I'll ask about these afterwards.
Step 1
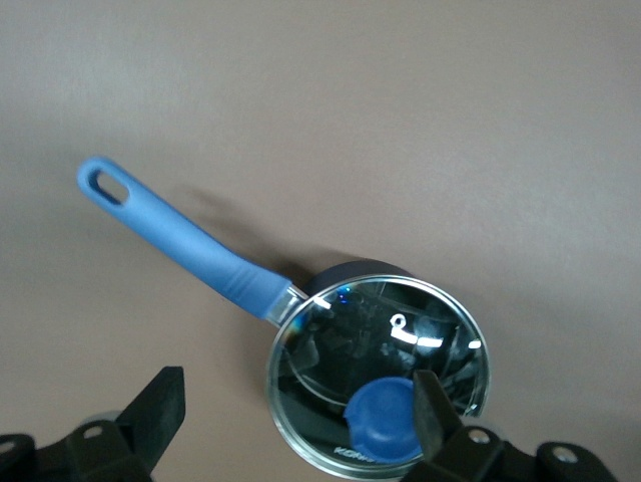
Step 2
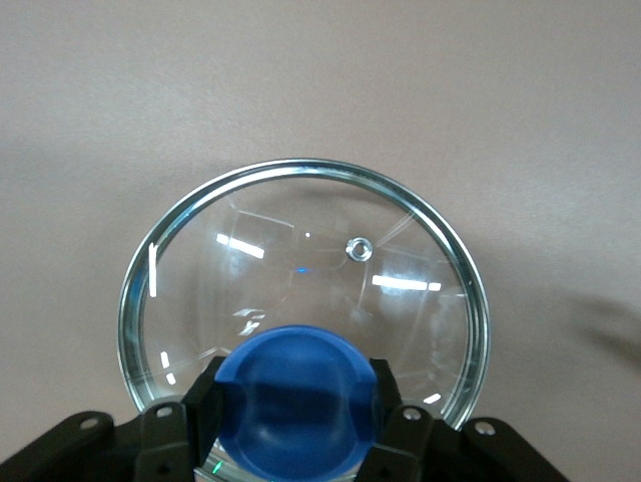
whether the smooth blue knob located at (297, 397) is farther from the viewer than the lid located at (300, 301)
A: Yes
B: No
B
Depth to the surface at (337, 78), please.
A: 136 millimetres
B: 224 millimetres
B
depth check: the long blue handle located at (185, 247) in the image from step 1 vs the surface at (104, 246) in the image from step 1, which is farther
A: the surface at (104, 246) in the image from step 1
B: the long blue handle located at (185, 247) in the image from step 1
A
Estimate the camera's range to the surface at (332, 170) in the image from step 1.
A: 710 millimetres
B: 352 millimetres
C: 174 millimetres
B
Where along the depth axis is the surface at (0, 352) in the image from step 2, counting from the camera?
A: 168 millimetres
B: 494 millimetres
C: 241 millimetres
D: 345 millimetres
C
